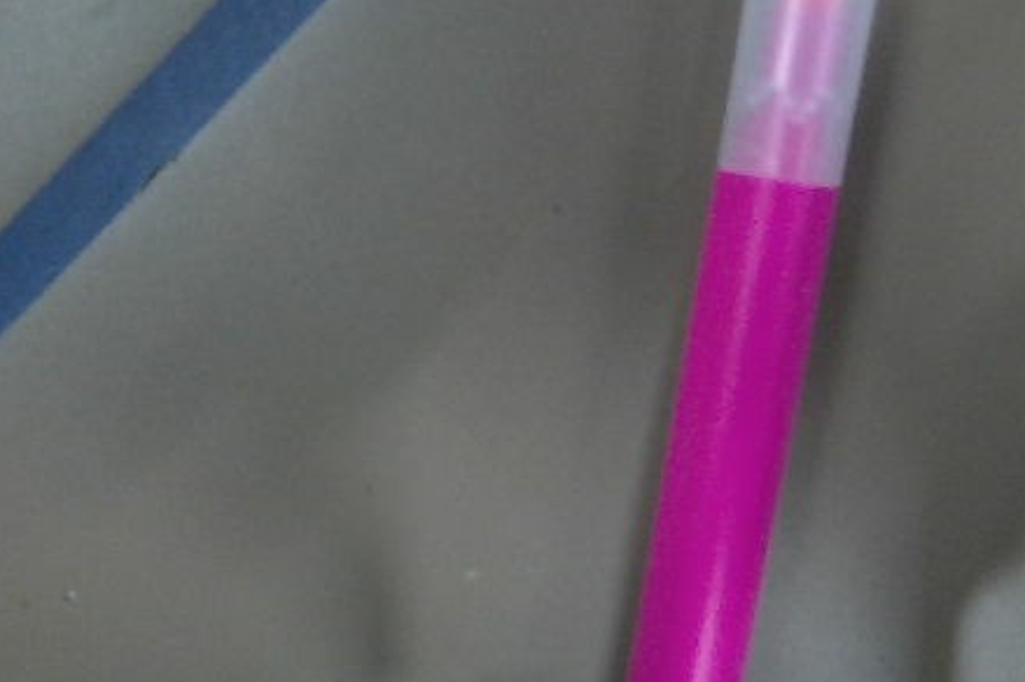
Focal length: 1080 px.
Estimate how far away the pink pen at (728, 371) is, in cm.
13.6
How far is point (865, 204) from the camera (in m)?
0.14
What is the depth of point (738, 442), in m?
0.14
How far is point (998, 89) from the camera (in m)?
0.13
